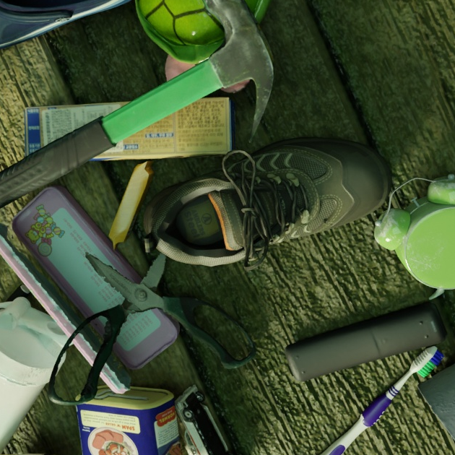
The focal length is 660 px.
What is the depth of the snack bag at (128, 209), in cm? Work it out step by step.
Opposite edges: (148, 160), (113, 247)
True span across the view ≈ 9.6 cm
Apparent span = √((148 - 113)² + (247 - 160)²) = 94 px
Distance from the camera = focal length · true span / apparent span = 660 · 9.6 / 94 = 67.4 cm
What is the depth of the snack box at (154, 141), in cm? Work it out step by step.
Opposite edges: (23, 138), (233, 127)
True span across the view ≈ 20.9 cm
Apparent span = √((233 - 23)² + (138 - 127)²) = 210 px
Distance from the camera = focal length · true span / apparent span = 660 · 20.9 / 210 = 65.7 cm
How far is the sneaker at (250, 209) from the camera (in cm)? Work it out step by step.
Opposite edges: (145, 246), (369, 148)
True span across the view ≈ 21.9 cm
Apparent span = √((369 - 145)² + (246 - 148)²) = 244 px
Distance from the camera = focal length · true span / apparent span = 660 · 21.9 / 244 = 59.2 cm
